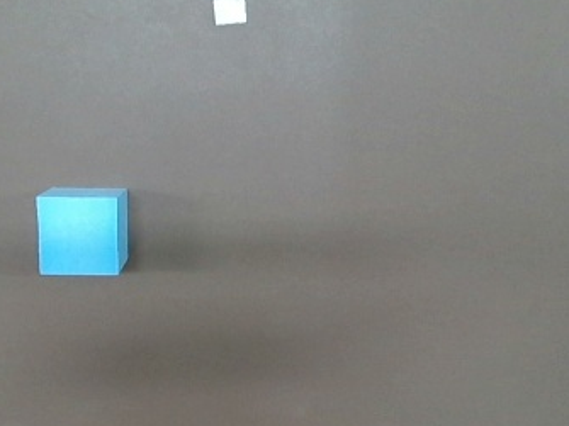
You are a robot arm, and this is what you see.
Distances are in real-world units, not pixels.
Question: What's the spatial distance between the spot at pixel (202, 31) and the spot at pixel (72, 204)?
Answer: Roughly 6.6 inches.

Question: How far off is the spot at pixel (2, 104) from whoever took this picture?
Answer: Roughly 20.1 inches.

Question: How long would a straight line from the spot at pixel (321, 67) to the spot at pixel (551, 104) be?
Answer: Roughly 7.3 inches.

